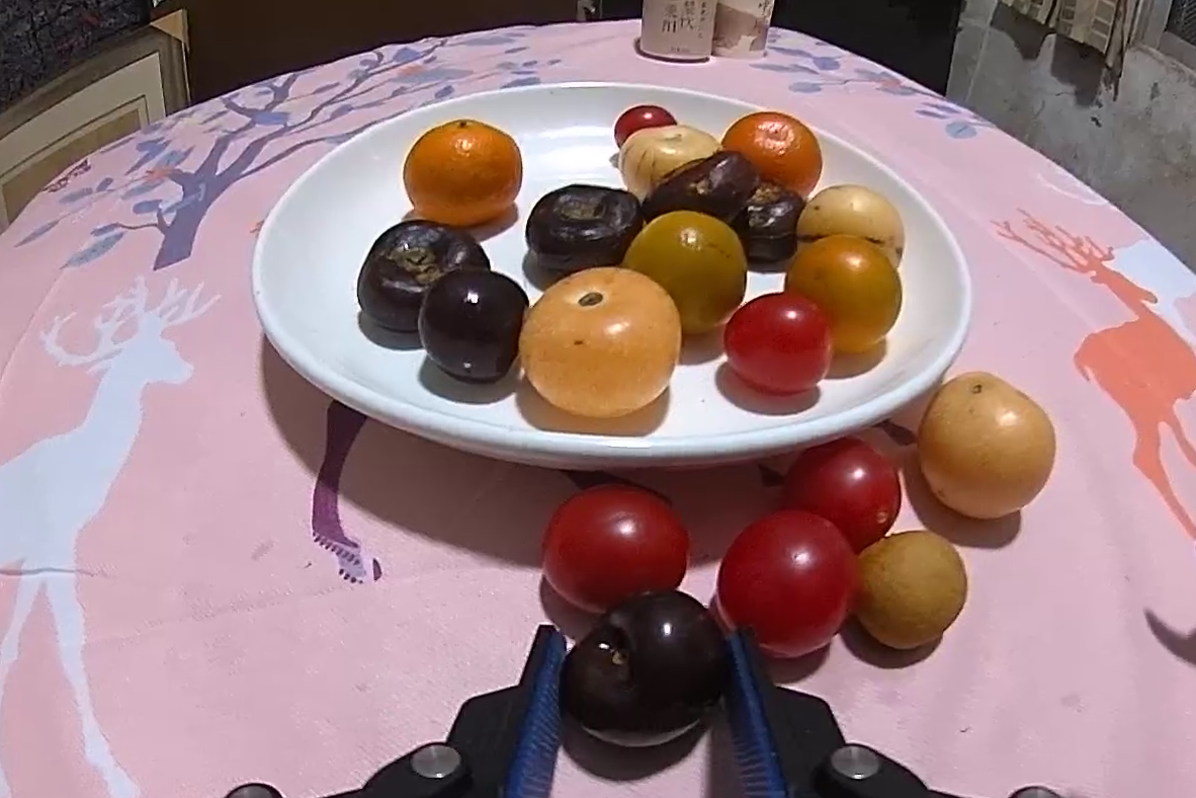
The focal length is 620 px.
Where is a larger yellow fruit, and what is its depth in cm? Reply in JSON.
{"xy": [986, 443], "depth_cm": 14.3}
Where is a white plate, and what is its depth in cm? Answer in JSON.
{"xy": [317, 229], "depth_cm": 19.6}
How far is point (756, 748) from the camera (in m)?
0.086
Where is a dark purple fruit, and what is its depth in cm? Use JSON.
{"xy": [641, 667], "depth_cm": 10.6}
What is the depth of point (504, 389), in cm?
17.0
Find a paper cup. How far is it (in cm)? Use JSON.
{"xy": [747, 15], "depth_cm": 44.2}
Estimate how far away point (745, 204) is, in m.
0.191
